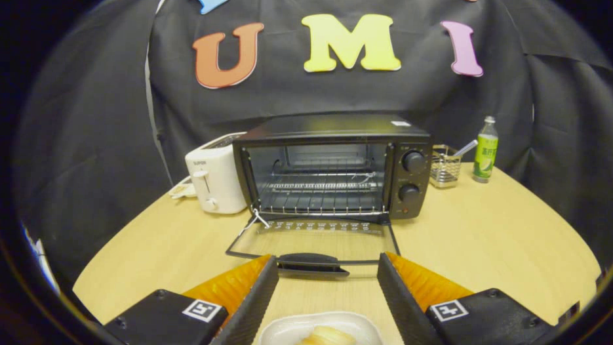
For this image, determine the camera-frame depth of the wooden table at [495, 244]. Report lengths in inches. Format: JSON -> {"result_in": 9.0}
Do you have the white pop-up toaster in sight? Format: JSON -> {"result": true}
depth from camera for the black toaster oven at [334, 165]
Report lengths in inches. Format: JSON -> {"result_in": 20.7}
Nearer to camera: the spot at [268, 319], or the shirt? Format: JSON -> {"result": null}
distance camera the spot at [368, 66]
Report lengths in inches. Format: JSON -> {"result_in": 24.6}
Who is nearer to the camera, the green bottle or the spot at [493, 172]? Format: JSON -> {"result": "green bottle"}
